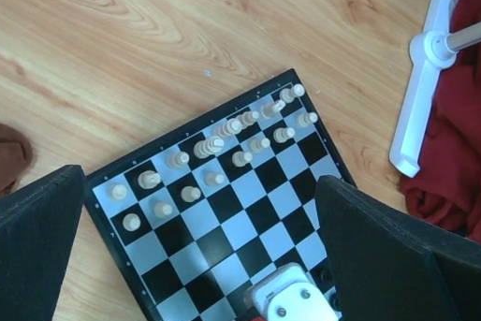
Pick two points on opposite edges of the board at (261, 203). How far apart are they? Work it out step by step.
Real size ~ 27.7 cm
Edge pixels: (124, 277), (342, 161)
Size in the image = sqrt((342 - 124)**2 + (277 - 161)**2) = 247 px
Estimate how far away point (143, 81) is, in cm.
43.7
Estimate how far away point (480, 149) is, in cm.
46.2
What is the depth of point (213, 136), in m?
0.390
